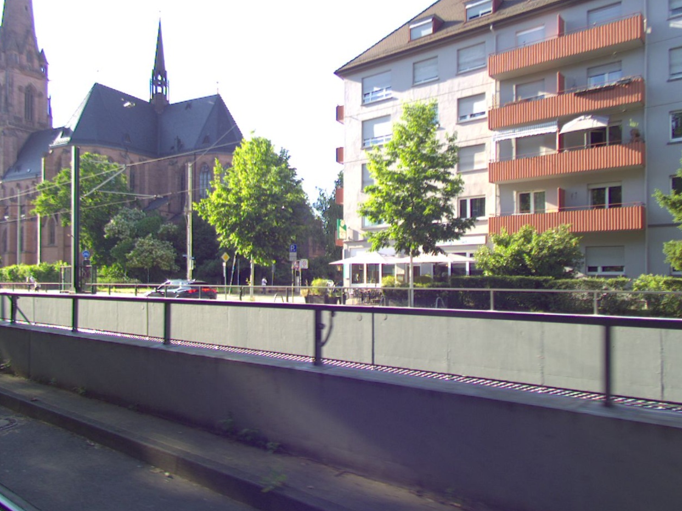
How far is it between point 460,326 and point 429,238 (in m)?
12.9

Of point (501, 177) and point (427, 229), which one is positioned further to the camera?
point (501, 177)

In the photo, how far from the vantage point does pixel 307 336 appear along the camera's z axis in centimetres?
1449

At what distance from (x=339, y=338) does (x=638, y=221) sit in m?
18.5

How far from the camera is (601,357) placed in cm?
1009

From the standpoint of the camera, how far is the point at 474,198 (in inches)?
1418

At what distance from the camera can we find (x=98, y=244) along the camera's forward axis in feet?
226

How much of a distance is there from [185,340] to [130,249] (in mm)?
47967

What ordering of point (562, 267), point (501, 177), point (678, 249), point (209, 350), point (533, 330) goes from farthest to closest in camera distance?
point (501, 177) → point (562, 267) → point (678, 249) → point (209, 350) → point (533, 330)

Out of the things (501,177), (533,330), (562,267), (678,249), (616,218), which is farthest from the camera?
(501,177)

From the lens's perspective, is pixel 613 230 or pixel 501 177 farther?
pixel 501 177

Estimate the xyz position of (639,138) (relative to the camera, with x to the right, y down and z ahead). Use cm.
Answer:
(1404, -535, 2667)

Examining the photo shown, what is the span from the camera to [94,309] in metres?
21.9

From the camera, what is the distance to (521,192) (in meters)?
30.6

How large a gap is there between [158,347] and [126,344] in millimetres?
2143

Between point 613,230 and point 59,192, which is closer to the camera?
point 613,230

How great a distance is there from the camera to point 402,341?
1268 cm

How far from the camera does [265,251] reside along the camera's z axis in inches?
1130

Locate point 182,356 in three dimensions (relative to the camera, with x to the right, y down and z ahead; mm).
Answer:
(-5312, 3306, 18042)

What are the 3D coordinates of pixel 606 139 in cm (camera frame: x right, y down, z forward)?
(1543, -658, 3290)

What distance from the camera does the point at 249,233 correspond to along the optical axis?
2879 cm

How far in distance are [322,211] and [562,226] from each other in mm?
42582

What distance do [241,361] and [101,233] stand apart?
2407 inches
